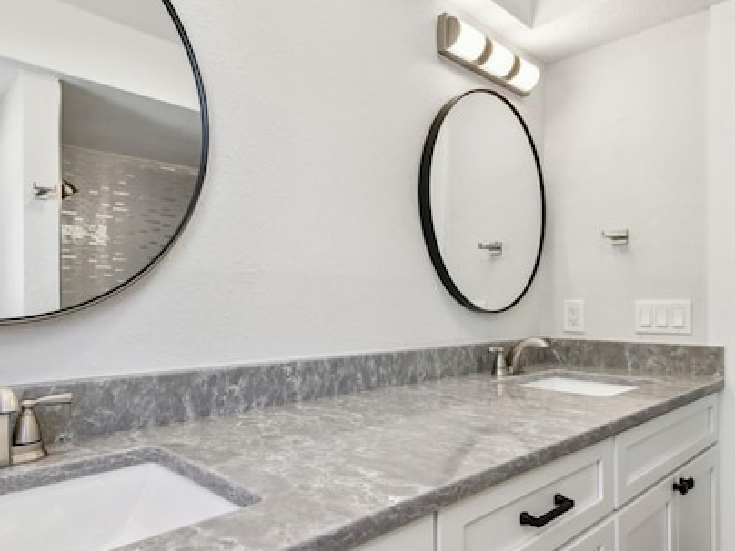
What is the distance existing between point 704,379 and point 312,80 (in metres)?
1.52

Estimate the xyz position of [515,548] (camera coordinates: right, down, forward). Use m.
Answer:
(0.23, 0.44, 0.82)

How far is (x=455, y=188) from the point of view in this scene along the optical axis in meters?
1.78

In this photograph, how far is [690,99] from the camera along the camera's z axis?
1960 mm

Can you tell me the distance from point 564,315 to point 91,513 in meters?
1.89

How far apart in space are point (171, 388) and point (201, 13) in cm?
79

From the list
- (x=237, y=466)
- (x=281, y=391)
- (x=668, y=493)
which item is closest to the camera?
(x=237, y=466)

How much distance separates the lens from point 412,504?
618 mm

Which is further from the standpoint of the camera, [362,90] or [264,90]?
[362,90]

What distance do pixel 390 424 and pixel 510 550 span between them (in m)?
0.29

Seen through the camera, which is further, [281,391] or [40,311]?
[281,391]

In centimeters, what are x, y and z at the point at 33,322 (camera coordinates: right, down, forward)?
(-57, 8, 81)

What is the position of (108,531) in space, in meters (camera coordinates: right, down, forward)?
(-0.40, 0.39, 0.71)

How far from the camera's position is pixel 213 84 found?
1.11m

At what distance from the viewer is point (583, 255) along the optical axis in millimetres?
2150

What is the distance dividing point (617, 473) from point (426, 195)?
2.95 ft

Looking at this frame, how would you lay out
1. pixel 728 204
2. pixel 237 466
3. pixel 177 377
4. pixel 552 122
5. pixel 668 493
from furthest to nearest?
pixel 552 122 → pixel 728 204 → pixel 668 493 → pixel 177 377 → pixel 237 466

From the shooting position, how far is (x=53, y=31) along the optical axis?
87cm

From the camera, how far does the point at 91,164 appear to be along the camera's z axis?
2.94 ft

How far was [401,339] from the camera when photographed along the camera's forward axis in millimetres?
1532

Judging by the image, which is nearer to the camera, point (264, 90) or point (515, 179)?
point (264, 90)

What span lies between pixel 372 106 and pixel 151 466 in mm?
1117

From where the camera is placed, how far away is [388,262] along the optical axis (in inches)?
59.5
